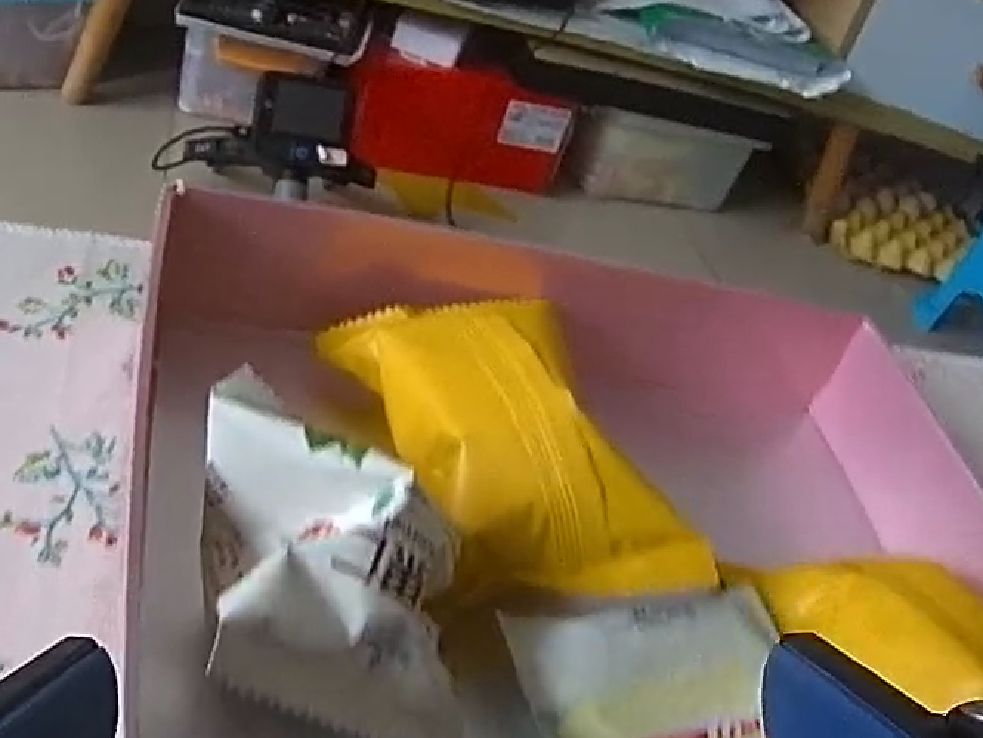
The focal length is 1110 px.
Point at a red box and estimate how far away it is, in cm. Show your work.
Position in the image: (469, 126)
Opposite edges: (436, 178), (474, 58)
Apparent span = sqrt((474 - 436)^2 + (178 - 58)^2) = 126 px
True span ≈ 13.2 cm
Distance from the camera = focal length * true span / apparent span = 1110 * 13.2 / 126 = 116.3 cm
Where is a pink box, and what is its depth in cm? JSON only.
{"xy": [781, 426], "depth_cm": 39.1}
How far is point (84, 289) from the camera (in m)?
0.337
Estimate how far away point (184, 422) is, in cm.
29.4
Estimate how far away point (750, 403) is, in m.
0.392
